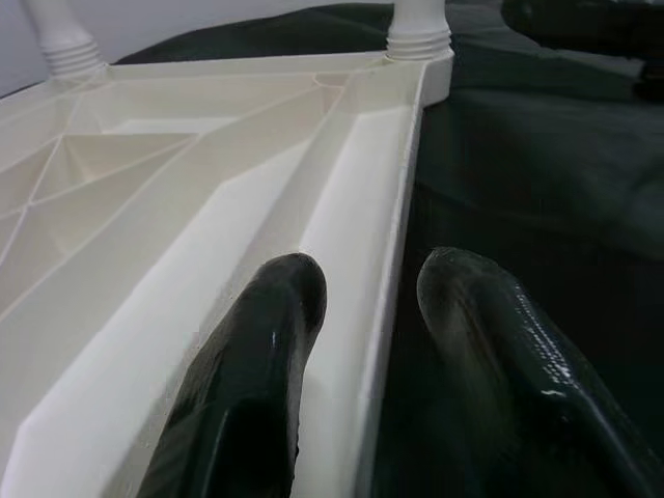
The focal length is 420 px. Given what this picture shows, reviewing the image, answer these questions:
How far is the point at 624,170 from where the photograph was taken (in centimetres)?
23.3

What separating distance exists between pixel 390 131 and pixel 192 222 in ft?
0.470

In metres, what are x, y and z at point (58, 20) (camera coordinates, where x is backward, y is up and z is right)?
(-0.370, 0.201, -0.251)

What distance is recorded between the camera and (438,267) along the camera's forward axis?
89 millimetres

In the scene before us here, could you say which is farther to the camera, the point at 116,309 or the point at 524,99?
the point at 524,99

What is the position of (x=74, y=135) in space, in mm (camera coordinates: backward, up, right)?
(-246, 65, -158)

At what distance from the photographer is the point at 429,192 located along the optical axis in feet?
0.745

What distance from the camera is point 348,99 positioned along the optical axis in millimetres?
288

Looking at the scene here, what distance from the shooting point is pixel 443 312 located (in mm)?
86

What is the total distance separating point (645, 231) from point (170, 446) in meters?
0.215

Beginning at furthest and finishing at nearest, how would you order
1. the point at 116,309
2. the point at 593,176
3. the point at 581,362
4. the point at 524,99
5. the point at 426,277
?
1. the point at 524,99
2. the point at 593,176
3. the point at 116,309
4. the point at 426,277
5. the point at 581,362

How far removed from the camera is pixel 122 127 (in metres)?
0.359

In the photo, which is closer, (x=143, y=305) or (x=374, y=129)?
(x=143, y=305)

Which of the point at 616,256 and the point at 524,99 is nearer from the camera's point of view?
the point at 616,256

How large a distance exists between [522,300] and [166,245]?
16.0 centimetres

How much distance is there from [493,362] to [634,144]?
0.255m

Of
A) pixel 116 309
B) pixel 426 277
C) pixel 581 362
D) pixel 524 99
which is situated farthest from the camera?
pixel 524 99

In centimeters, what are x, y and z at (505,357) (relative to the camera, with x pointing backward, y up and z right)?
(-6.2, -1.7, 2.5)

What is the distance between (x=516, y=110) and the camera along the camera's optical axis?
1.034 feet

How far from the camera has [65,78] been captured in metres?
0.375

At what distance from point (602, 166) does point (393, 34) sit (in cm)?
17.1

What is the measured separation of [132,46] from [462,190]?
1.447 ft

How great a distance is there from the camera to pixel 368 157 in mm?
250
